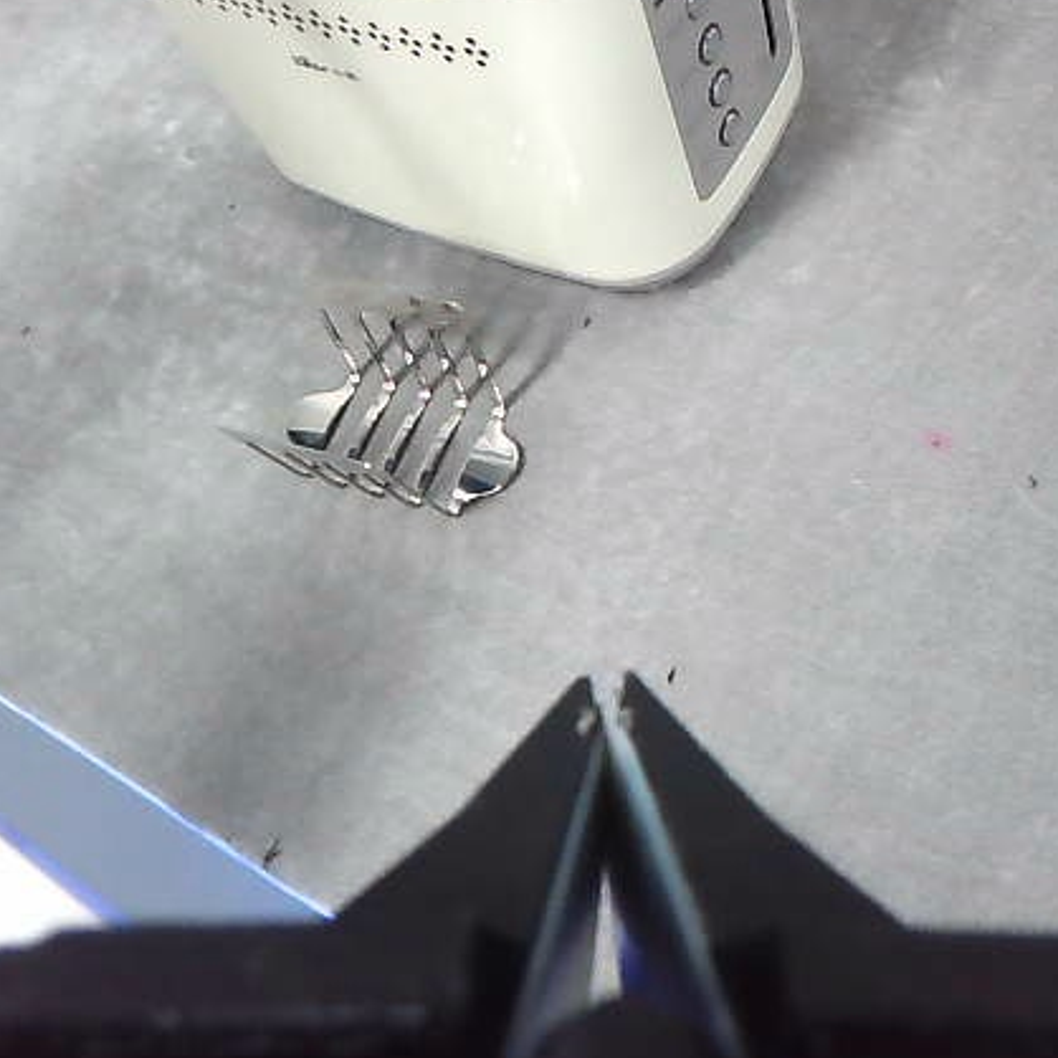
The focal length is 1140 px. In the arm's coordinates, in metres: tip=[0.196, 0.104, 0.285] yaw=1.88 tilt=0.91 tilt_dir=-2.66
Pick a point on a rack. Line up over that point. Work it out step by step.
Rack: at (396, 411)
Spot straight below the gripper: (790, 1015)
Gap right in the image ≈ -0.153 m
Gap up in the image ≈ 0.240 m
Image right, in the arm's axes = (cos(yaw), sin(yaw)) = (cos(1.88), sin(1.88)) = (-0.304, 0.953)
Image up, in the arm's axes = (-sin(yaw), cos(yaw)) = (-0.953, -0.304)
Move = gap right · image right + gap up · image up = -0.153 · (-0.304, 0.953) + 0.240 · (-0.953, -0.304) = (-0.182, -0.219) m
Target = tip + move = (0.196, 0.104) + (-0.182, -0.219) = (0.014, -0.115) m
Length of the move = √((-0.182)² + (-0.219)²) = 0.285 m
Lined up before the move (within 0.02 m)? 0.285 ≥ 0.02, so no
